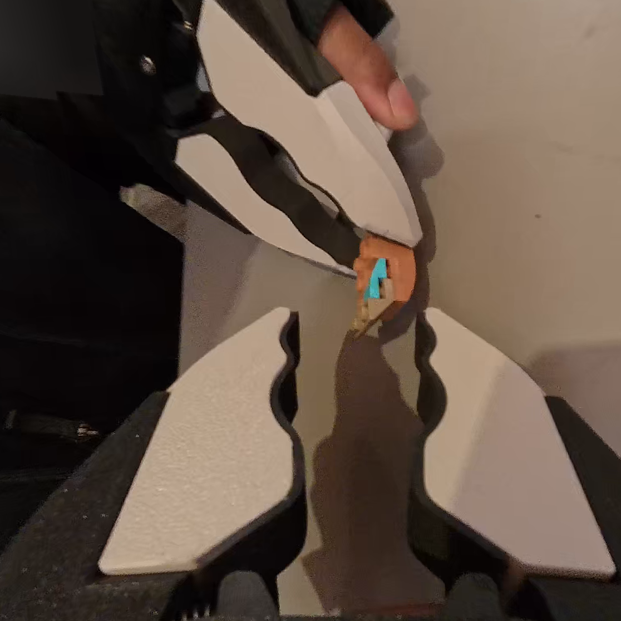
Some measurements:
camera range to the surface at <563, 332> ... 5.2 in
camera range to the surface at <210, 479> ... 2.9 in
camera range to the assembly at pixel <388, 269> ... 6.0 in
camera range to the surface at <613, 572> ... 2.2 in
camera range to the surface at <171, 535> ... 2.6 in
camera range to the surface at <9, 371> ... 8.2 in
